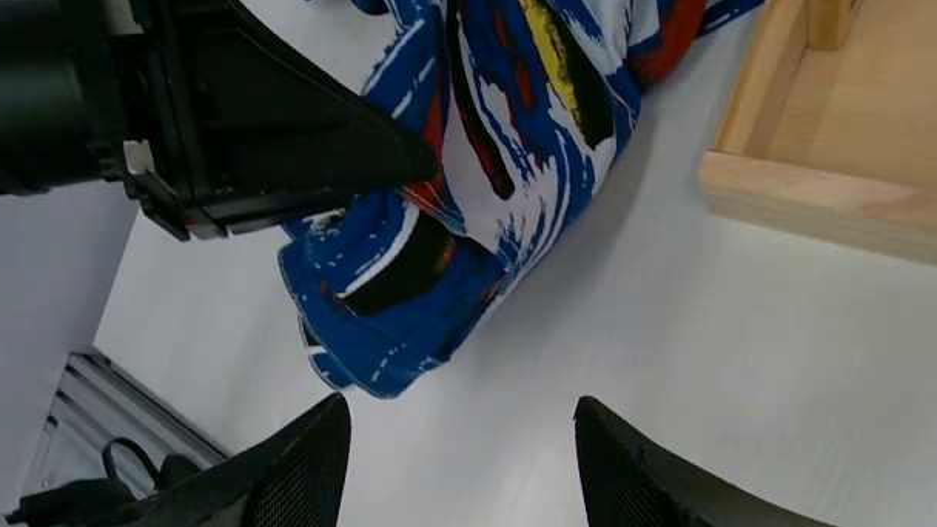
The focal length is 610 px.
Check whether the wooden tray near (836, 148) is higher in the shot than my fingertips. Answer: yes
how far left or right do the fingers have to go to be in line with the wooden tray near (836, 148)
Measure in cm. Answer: right by 18 centimeters
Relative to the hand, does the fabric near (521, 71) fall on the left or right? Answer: right
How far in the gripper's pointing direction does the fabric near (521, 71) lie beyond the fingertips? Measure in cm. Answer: 19 centimeters
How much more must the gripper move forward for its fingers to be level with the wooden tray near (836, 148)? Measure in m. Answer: 0.18 meters
